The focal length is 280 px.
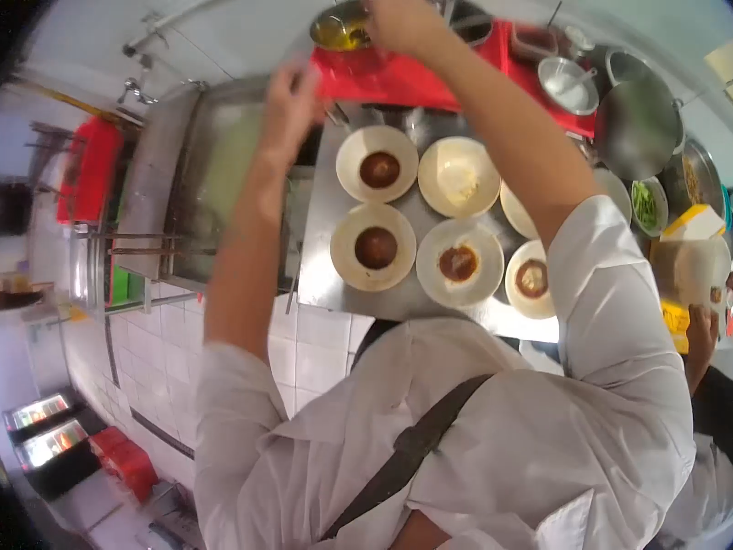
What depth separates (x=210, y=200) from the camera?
63.6cm

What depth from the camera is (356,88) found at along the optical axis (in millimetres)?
449

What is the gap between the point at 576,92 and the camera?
30.4 centimetres

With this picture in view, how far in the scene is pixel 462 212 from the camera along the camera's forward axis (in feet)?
1.662

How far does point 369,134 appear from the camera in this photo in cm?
51.0

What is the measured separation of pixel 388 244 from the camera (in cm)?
55.1

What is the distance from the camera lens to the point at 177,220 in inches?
25.68

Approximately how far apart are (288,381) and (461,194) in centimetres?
146.7

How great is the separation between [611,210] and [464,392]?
0.214m

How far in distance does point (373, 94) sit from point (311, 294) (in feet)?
2.161

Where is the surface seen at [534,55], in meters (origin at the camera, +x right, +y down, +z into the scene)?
(0.269, -0.369, 0.298)

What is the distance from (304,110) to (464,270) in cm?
39.4

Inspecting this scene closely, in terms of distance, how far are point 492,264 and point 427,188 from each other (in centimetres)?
18.5

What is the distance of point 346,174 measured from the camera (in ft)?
1.704

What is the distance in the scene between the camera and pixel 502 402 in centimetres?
18.4

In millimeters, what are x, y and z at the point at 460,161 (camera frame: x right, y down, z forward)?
(183, -225, 505)

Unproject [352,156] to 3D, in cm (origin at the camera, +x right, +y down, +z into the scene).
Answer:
(-3.0, -23.1, 51.8)
